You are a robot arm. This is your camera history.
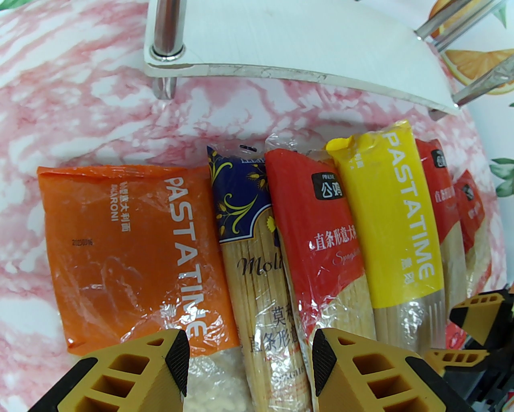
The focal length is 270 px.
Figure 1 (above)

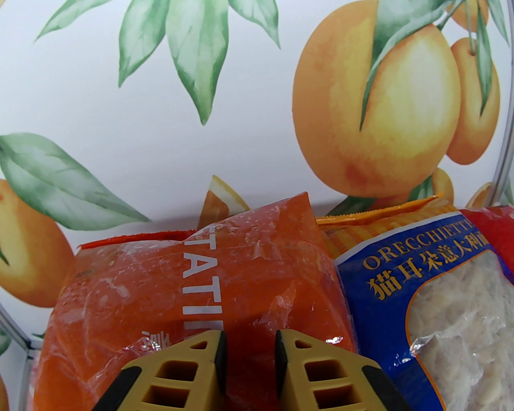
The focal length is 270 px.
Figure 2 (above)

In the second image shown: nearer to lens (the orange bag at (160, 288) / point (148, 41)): The orange bag at (160, 288)
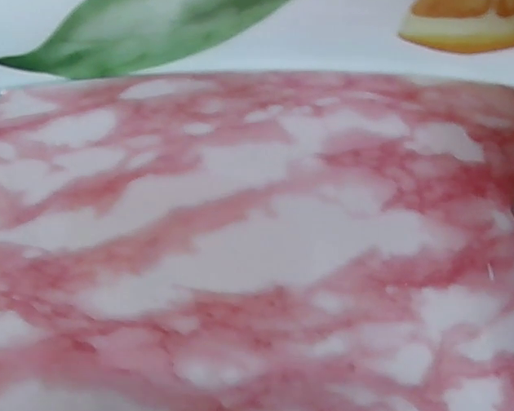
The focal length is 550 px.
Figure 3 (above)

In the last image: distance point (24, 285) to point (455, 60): 363 mm
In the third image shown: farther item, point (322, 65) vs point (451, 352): Point (322, 65)
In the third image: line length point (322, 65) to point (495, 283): 233 mm
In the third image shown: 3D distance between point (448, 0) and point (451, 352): 283 mm
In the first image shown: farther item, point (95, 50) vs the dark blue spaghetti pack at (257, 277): Point (95, 50)
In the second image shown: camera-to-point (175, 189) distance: 320 mm
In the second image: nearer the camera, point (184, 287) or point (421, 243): Point (184, 287)
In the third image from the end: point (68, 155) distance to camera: 209 mm
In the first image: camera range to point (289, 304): 184 mm
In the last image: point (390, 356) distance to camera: 232 mm
